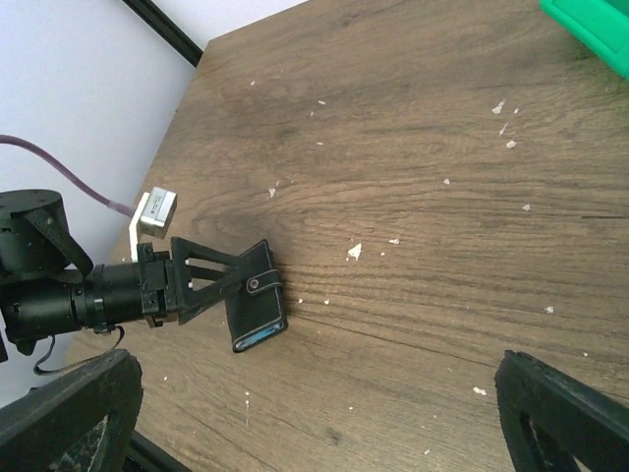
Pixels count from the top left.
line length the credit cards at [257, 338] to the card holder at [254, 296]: 4.5cm.
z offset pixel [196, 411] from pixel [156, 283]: 8.8cm.
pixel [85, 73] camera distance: 69.5cm.
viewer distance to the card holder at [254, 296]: 41.3cm.
